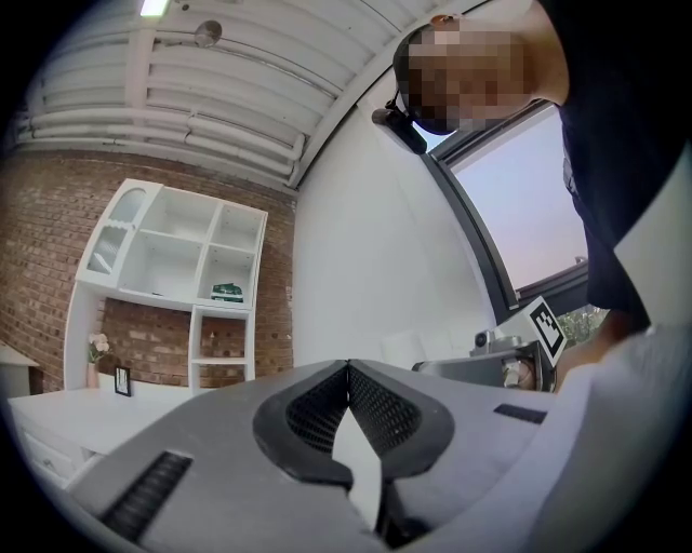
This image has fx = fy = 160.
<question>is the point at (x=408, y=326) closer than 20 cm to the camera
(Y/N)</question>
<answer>N</answer>
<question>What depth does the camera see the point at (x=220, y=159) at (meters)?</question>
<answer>Roughly 1.055 m from the viewpoint.</answer>
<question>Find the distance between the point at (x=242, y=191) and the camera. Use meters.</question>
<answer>The camera is 1.295 m from the point at (x=242, y=191).</answer>
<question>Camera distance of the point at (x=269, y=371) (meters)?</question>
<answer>It's about 0.962 m away.</answer>
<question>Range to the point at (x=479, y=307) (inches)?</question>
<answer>The point at (x=479, y=307) sits about 12.5 in away.</answer>
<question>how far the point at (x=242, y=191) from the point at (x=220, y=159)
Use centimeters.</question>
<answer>I get 37.9 cm.</answer>
